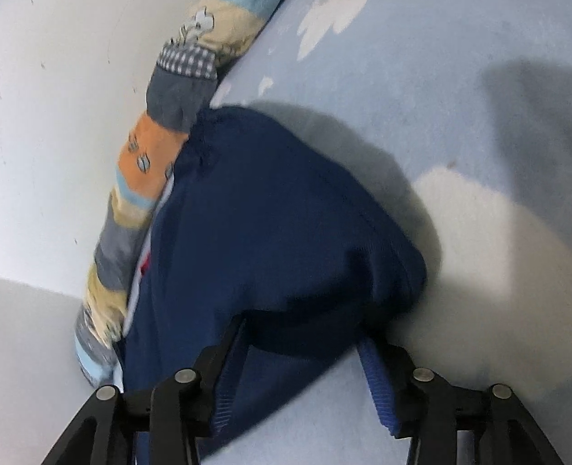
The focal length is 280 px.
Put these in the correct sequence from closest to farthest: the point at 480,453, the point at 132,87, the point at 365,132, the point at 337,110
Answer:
the point at 480,453
the point at 365,132
the point at 337,110
the point at 132,87

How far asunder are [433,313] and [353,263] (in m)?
0.036

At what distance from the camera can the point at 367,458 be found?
0.265 feet

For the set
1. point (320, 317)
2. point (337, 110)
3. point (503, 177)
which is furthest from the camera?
point (337, 110)

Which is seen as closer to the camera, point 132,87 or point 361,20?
point 361,20

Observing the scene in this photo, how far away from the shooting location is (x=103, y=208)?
1.026 meters

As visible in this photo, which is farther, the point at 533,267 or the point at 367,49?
the point at 367,49

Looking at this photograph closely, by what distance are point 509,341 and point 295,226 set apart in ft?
0.344

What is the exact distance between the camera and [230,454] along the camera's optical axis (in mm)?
149

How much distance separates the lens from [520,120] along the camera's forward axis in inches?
2.74

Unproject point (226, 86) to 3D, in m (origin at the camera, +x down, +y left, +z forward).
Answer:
(-0.253, 0.105, 0.432)

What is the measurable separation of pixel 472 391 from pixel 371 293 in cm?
5.1

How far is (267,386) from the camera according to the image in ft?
0.422

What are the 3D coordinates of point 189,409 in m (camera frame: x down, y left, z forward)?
(0.049, 0.028, 0.063)

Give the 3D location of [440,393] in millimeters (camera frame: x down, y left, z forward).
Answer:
(44, -42, 59)

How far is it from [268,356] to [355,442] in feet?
0.196

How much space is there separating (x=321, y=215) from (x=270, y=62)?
10.26 inches

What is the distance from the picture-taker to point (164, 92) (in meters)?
0.464

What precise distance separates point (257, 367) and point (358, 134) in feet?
0.440

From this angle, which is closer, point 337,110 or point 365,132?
point 365,132

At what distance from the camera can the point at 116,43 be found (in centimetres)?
70.8

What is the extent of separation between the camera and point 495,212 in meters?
0.075

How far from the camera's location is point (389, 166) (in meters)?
0.118
